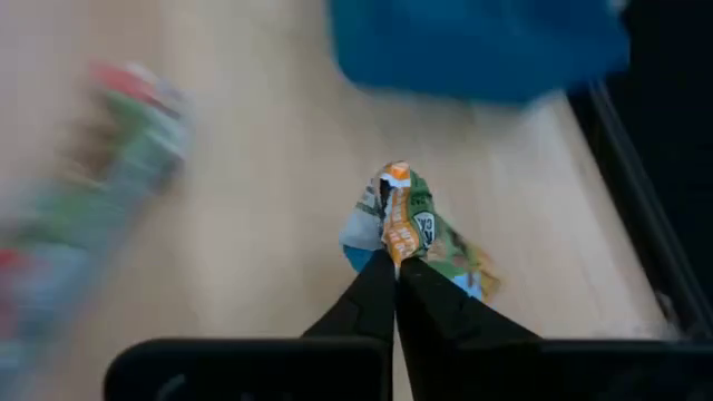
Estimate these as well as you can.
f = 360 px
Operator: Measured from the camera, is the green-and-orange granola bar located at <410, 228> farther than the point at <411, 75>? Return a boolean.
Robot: false
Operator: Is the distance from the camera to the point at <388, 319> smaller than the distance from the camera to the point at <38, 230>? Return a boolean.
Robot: true
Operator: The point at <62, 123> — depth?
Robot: 156 millimetres
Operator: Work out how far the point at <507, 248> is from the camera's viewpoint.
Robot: 230 millimetres
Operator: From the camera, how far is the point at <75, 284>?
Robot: 134 millimetres
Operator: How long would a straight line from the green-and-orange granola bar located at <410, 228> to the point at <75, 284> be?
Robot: 125 millimetres
